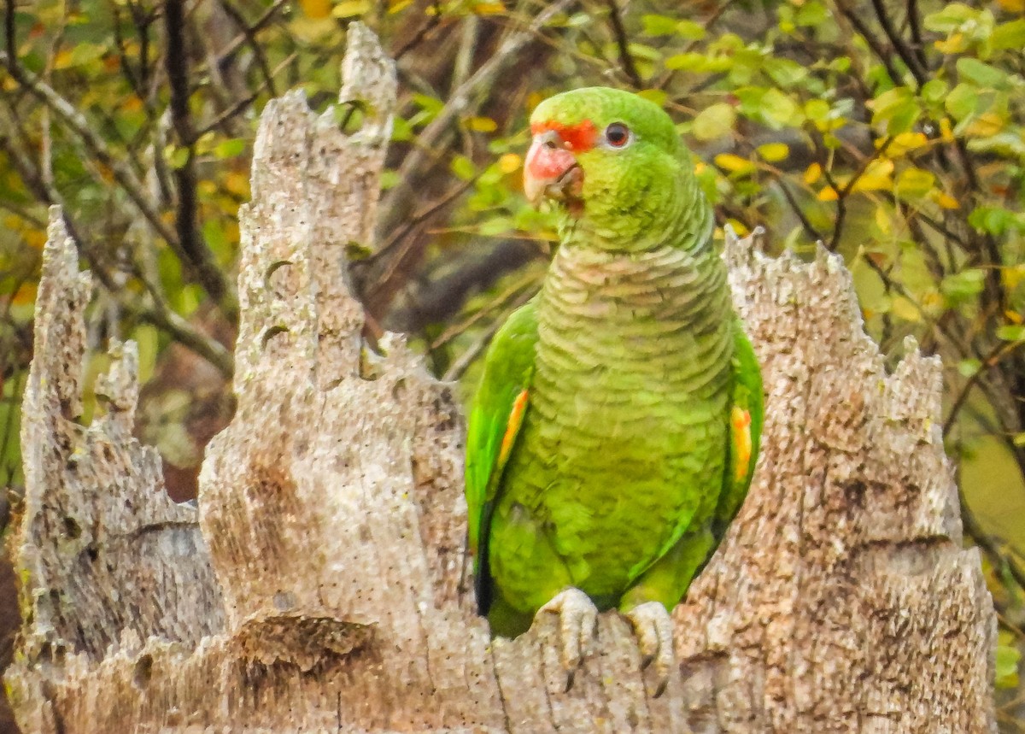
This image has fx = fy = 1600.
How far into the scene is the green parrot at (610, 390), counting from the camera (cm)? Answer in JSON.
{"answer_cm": 69.5}

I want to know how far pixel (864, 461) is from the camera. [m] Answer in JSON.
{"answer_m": 0.691}

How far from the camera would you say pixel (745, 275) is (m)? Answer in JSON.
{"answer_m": 0.751}

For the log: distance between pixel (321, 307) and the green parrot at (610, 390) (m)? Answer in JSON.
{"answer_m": 0.131}

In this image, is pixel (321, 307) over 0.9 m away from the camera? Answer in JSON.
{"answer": false}

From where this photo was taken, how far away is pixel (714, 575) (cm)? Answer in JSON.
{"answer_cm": 76.2}

